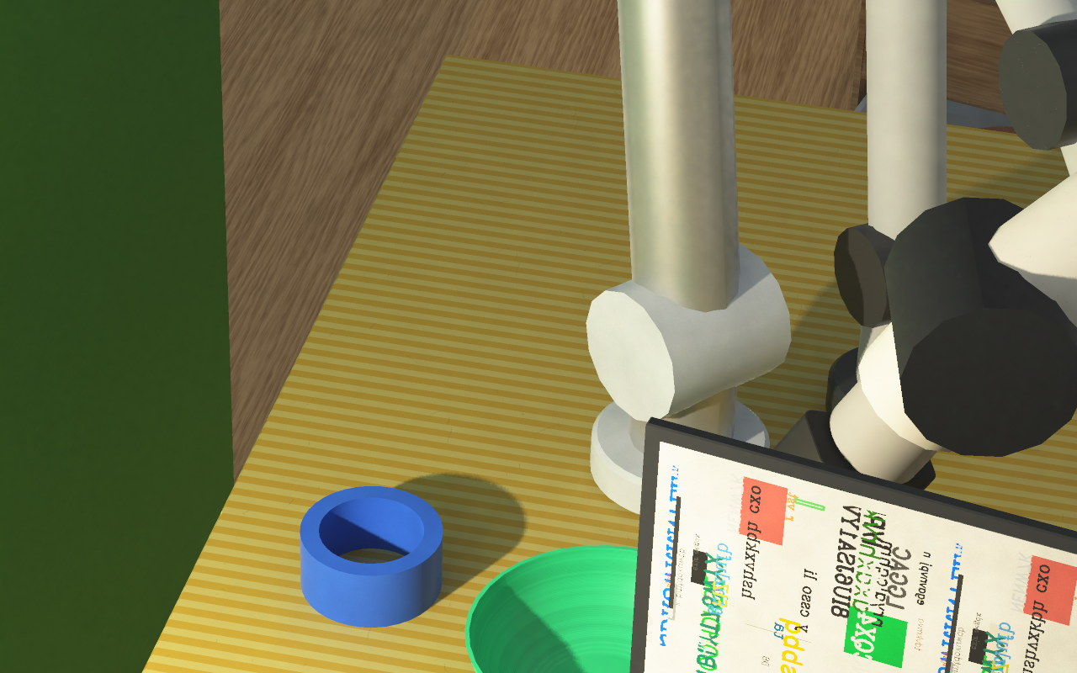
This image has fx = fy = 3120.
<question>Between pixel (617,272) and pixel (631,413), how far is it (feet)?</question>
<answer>Roughly 1.0 feet</answer>
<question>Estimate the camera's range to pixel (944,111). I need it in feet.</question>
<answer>Roughly 7.6 feet</answer>
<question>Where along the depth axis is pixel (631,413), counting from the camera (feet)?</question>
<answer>Roughly 7.6 feet</answer>
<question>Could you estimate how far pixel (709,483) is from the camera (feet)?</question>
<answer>Roughly 5.6 feet</answer>
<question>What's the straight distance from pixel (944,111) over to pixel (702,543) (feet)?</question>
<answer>Roughly 2.3 feet</answer>
